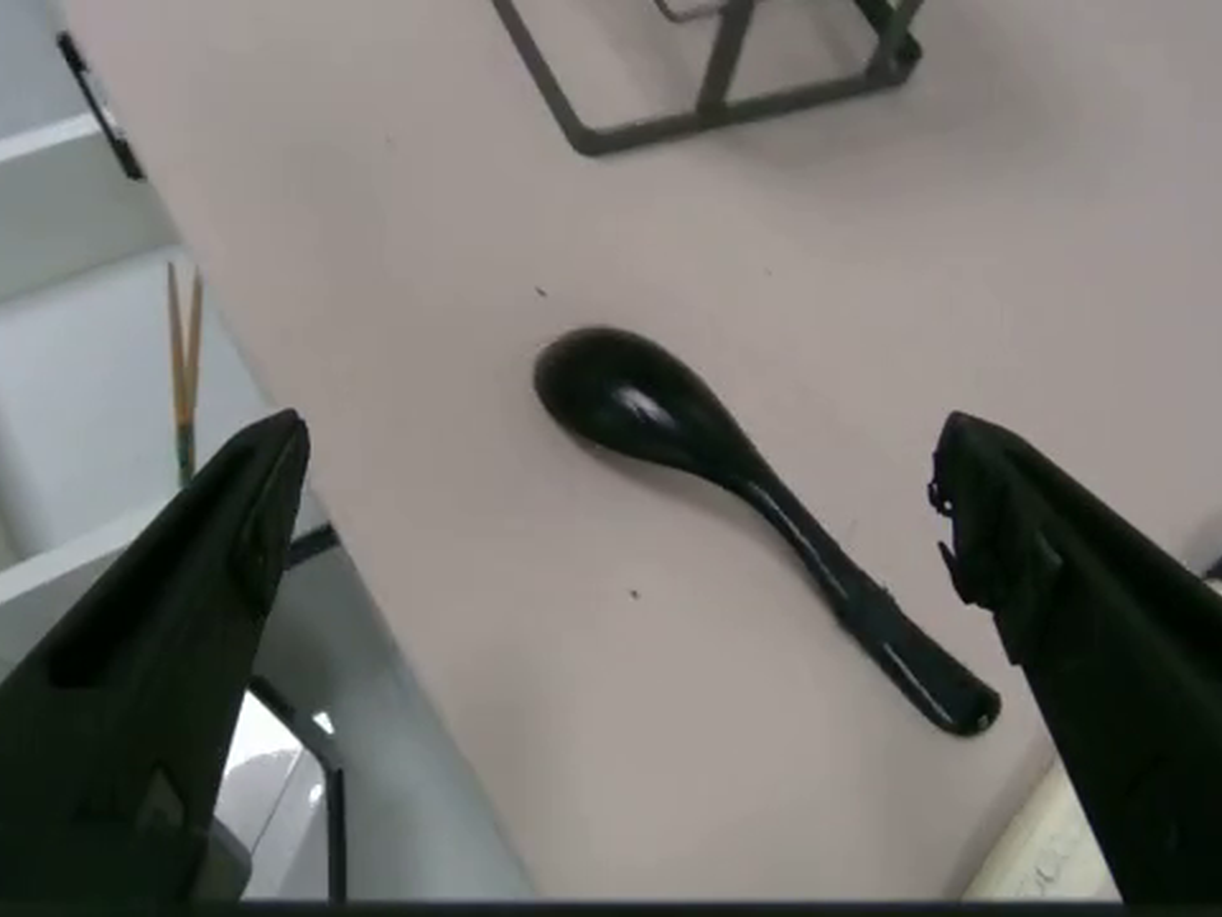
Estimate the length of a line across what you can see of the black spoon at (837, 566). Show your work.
True size: about 16.4 cm
Opposite edges: (557, 342), (997, 694)
Size in the image = sqrt((997 - 557)^2 + (694 - 342)^2) = 563 px
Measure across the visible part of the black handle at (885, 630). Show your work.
True size: about 9.6 cm
Opposite edges: (742, 490), (984, 727)
Size in the image = sqrt((984 - 742)^2 + (727 - 490)^2) = 339 px
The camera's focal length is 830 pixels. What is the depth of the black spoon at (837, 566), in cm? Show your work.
Distance from the camera = focal length * true size / size in the image = 830 * 16.4 / 563 = 24.2 cm
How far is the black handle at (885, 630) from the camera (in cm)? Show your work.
Distance from the camera = focal length * true size / size in the image = 830 * 9.6 / 339 = 23.5 cm
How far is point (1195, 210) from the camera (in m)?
0.340
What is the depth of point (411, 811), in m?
0.891
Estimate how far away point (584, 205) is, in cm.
28.9
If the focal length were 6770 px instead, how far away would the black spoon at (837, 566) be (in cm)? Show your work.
Distance from the camera = focal length * true size / size in the image = 6770 * 16.4 / 563 = 197.2 cm
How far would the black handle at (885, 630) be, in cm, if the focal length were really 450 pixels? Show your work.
Distance from the camera = focal length * true size / size in the image = 450 * 9.6 / 339 = 12.7 cm
